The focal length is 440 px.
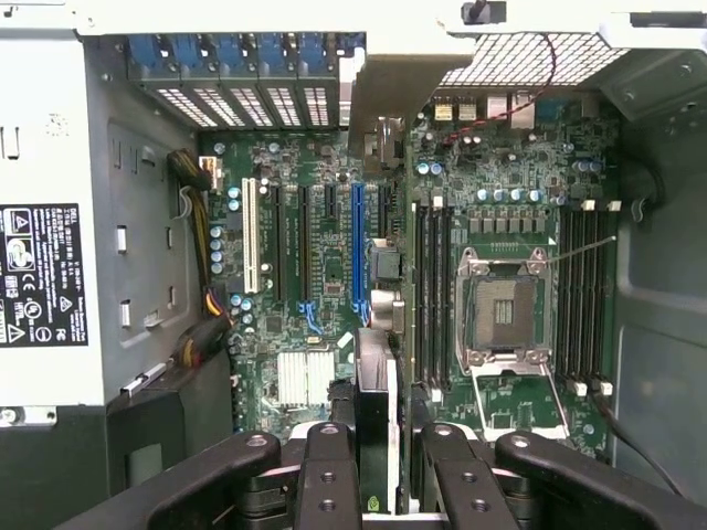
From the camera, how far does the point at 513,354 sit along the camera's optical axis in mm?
345

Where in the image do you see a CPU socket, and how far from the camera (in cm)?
(504, 309), 34.5 cm

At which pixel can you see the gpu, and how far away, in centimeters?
(376, 409), 11.8 centimeters

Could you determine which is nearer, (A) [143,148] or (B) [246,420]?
(A) [143,148]

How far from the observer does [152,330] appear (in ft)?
0.83

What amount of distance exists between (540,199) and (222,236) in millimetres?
250

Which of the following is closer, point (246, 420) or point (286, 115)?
point (286, 115)

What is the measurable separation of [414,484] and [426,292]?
23.9cm

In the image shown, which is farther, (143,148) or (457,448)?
(143,148)

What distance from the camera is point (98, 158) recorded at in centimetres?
19.8

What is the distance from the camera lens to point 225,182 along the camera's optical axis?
33.3cm

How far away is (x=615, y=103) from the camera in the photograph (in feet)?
0.94

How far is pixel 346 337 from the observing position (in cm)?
34.4

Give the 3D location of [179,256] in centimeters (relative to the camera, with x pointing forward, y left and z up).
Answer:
(29.7, 11.8, 0.9)

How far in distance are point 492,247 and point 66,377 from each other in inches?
11.38

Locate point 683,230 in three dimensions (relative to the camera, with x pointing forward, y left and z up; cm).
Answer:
(28.3, -21.8, 2.7)

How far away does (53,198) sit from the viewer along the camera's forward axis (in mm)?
191

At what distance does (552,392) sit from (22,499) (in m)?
0.35

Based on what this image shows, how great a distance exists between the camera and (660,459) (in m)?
0.30
